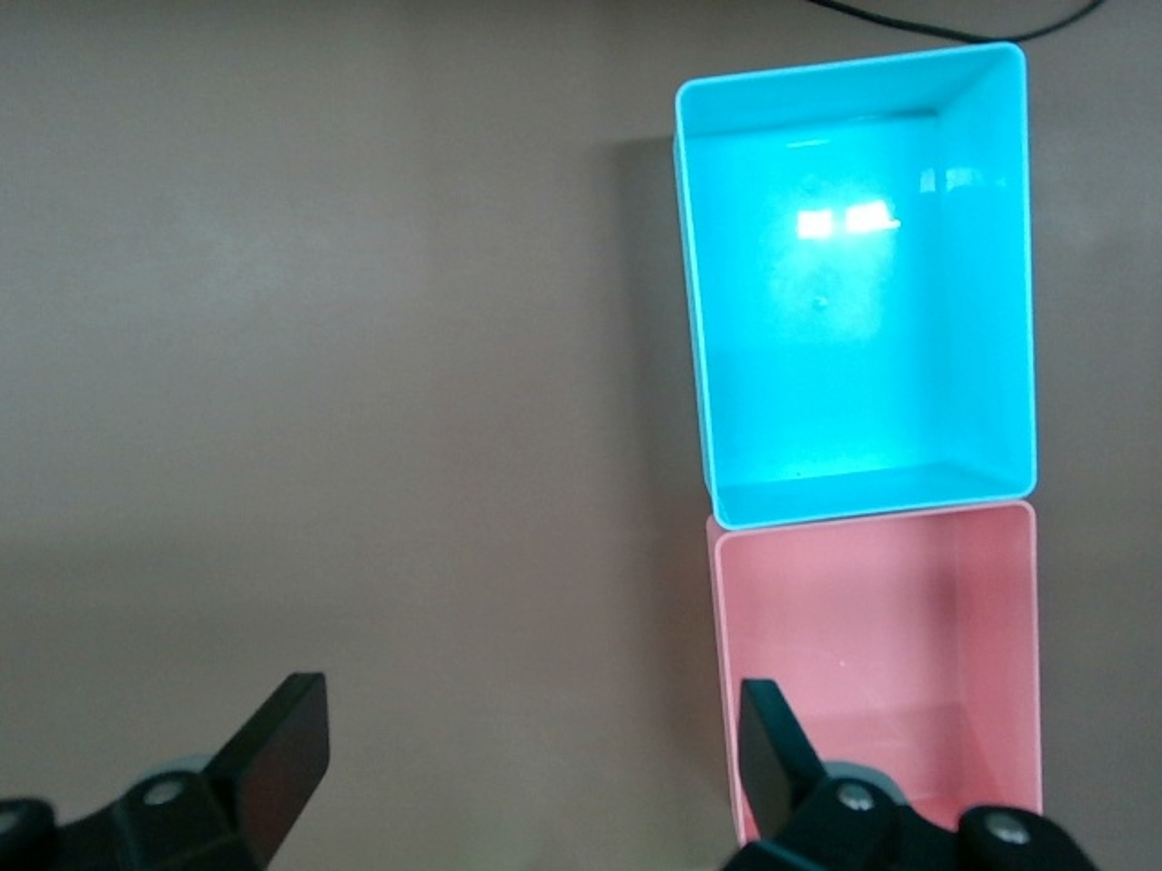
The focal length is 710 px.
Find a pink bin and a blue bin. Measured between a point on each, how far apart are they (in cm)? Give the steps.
Pink bin: at (894, 621), depth ≈ 63.6 cm
Blue bin: at (854, 195), depth ≈ 58.8 cm
Gap across the image ≈ 37.6 cm
Depth gap = 63.6 − 58.8 = 4.8 cm
Total distance = √(gap across the image² + depth gap²) = √(37.6² + 4.8²) = 37.9 cm
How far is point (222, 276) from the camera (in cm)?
59.9
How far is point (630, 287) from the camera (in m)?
0.598
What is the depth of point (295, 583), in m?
0.633
